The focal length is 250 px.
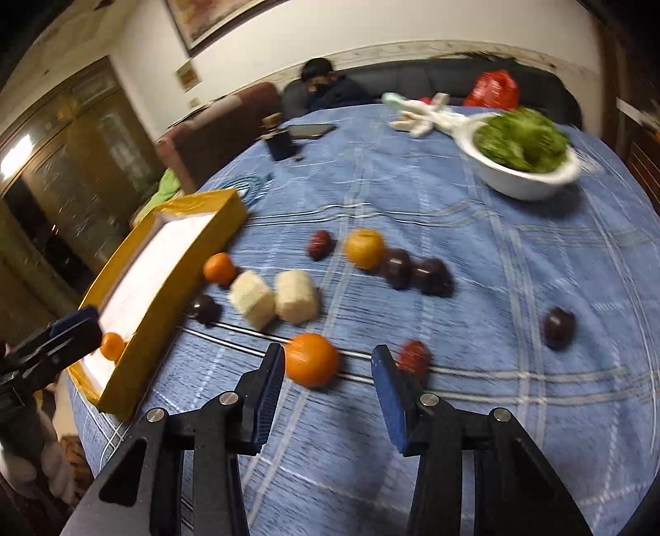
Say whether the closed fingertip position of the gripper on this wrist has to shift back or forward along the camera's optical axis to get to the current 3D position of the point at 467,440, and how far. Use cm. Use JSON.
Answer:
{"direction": "back", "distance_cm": 7.1}

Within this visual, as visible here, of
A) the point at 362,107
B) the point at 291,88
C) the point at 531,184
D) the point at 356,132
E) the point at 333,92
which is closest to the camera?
the point at 531,184

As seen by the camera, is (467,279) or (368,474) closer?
(368,474)

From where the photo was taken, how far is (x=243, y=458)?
13.5cm

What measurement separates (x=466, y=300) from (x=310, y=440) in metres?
0.14

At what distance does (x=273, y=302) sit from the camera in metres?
0.19

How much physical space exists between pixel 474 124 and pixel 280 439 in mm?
373

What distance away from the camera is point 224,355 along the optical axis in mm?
196

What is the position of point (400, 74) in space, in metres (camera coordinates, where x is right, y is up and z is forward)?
(0.397, 1.117, 0.958)

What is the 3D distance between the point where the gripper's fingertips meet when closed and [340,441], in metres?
0.06

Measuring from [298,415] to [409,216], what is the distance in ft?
0.66

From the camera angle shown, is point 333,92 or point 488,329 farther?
point 333,92

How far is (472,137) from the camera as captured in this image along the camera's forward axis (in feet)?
0.71

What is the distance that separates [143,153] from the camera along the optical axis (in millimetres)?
2249

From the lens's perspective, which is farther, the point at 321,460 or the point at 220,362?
the point at 220,362

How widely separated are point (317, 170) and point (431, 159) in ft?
0.55

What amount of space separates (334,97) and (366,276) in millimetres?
1124

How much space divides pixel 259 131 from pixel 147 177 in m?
2.09

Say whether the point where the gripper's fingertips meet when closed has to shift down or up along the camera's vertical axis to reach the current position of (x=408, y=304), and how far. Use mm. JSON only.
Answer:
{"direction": "up", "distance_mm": 22}

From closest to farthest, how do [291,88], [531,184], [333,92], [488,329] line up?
[488,329] < [531,184] < [333,92] < [291,88]

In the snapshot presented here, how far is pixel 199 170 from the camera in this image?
119.9 centimetres

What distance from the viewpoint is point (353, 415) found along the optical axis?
13.9cm

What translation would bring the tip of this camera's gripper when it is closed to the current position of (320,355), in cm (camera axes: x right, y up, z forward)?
(-0.5, -0.6, 2.0)

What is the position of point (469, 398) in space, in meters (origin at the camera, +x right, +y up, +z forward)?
(0.085, -0.068, 0.122)

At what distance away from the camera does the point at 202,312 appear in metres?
0.21

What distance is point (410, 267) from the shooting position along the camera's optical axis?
179 mm

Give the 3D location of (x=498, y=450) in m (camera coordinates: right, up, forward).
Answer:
(0.049, -0.047, 0.047)
